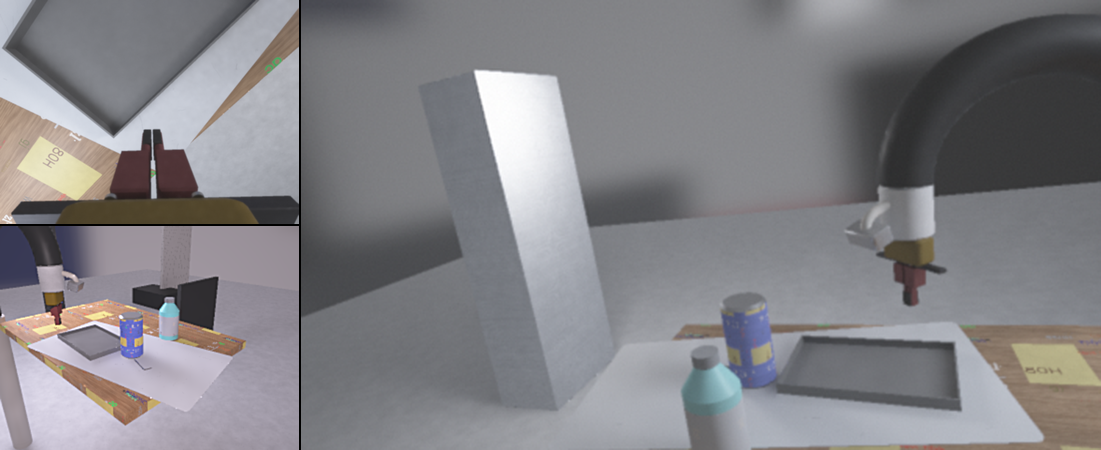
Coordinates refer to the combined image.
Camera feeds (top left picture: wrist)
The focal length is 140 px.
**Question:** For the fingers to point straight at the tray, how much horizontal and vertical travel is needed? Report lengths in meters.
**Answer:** 0.038 to the left, 0.074 up

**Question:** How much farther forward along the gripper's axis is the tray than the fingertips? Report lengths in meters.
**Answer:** 0.063

